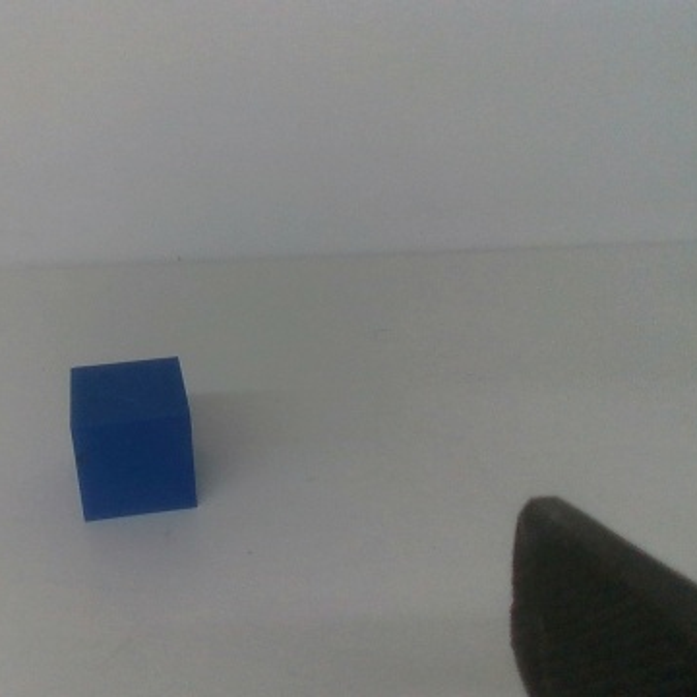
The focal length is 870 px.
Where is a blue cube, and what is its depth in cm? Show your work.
Location: (130, 397)
Edges: (124, 362), (140, 512)
Apparent size = √((140 - 124)² + (512 - 362)²) = 151 px
Real size ≈ 6.7 cm
Depth = focal length × real size / apparent size = 870 × 6.7 / 151 = 38.6 cm
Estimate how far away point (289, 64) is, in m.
0.573
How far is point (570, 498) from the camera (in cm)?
38.0
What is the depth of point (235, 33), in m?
0.565
